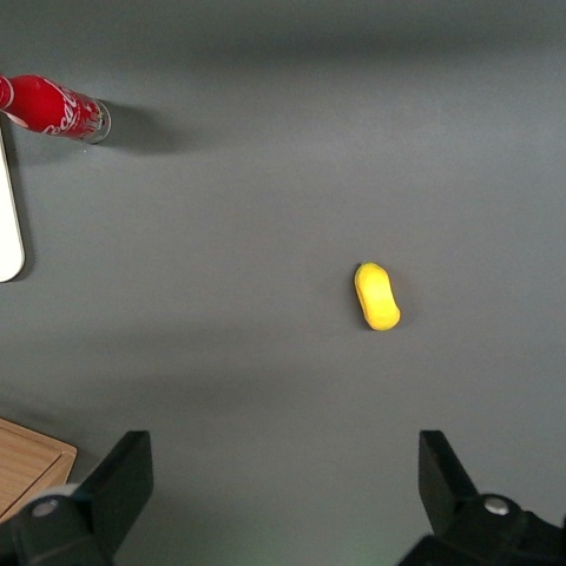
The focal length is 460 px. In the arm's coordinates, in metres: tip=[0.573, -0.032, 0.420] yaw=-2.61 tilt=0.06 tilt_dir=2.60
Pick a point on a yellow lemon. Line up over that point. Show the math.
Yellow lemon: at (372, 280)
Spot straight below the gripper: (293, 265)
Offset right in the image ≈ 0.092 m
Offset up in the image ≈ -0.013 m
Image right, in the arm's axes = (cos(yaw), sin(yaw)) = (cos(-2.61), sin(-2.61)) = (-0.862, -0.507)
Image up, in the arm's axes = (-sin(yaw), cos(yaw)) = (0.507, -0.862)
Move = offset right × image right + offset up × image up = 0.092 × (-0.862, -0.507) + (-0.013) × (0.507, -0.862) = (-0.086, -0.035) m
New position = tip + move = (0.573, -0.032) + (-0.086, -0.035) = (0.487, -0.067) m
Distance to move = √((-0.086)² + (-0.035)²) = 0.093 m
Lined up before the move (within 0.02 m)? 0.093 ≥ 0.02, so no
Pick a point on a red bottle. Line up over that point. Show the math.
Red bottle: at (37, 103)
Spot straight below the gripper: (293, 265)
Offset right in the image ≈ -0.222 m
Offset up in the image ≈ 0.172 m
Image right, in the arm's axes = (cos(yaw), sin(yaw)) = (cos(-2.61), sin(-2.61)) = (-0.862, -0.507)
Image up, in the arm's axes = (-sin(yaw), cos(yaw)) = (0.507, -0.862)
Move = offset right × image right + offset up × image up = -0.222 × (-0.862, -0.507) + 0.172 × (0.507, -0.862) = (0.279, -0.036) m
New position = tip + move = (0.573, -0.032) + (0.279, -0.036) = (0.852, -0.068) m
Distance to move = √(0.279² + (-0.036)²) = 0.281 m
Lined up before the move (within 0.02 m)? 0.281 ≥ 0.02, so no
